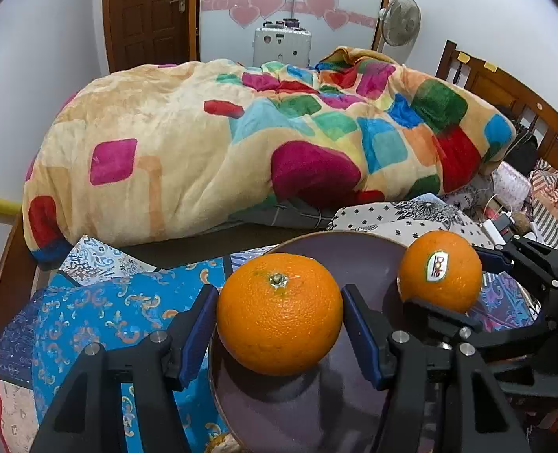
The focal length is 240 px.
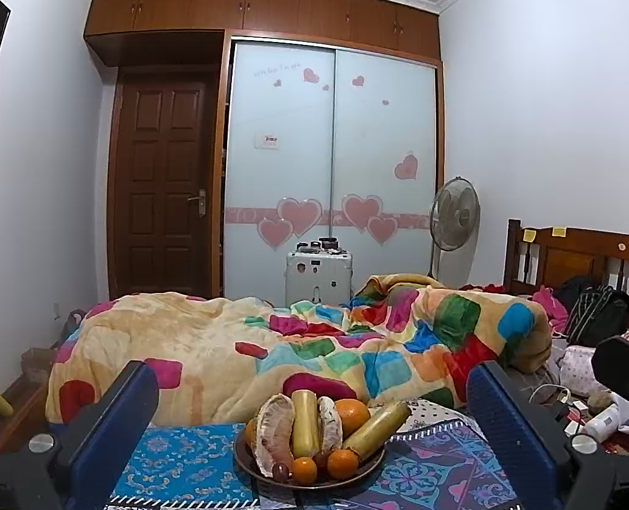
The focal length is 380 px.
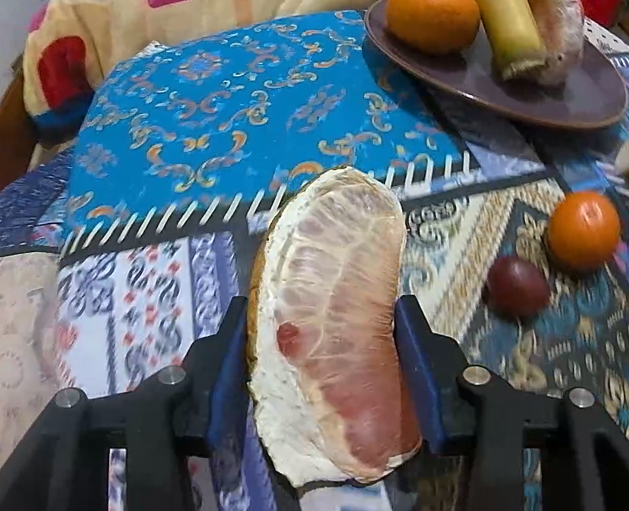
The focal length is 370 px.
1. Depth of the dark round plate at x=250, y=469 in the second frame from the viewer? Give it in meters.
Around 0.38 m.
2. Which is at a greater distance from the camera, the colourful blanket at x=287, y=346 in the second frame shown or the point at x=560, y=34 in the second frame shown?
The point at x=560, y=34 in the second frame shown.
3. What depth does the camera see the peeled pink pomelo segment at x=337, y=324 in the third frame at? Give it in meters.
Around 0.11 m.
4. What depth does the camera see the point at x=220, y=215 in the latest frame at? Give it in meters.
Around 0.15 m.
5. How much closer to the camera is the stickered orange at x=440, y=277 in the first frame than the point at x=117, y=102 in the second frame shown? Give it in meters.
2.41 m.
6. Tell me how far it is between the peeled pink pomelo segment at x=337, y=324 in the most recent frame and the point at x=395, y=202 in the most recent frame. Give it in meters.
Around 0.05 m.
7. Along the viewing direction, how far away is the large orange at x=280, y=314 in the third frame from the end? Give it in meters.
Around 0.09 m.
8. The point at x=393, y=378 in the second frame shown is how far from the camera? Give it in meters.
Around 0.81 m.
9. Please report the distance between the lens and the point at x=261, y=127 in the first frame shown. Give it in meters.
Around 0.34 m.
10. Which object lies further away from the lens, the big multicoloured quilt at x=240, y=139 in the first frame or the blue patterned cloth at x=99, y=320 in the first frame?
The big multicoloured quilt.
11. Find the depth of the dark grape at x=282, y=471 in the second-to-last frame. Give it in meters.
Around 0.37 m.
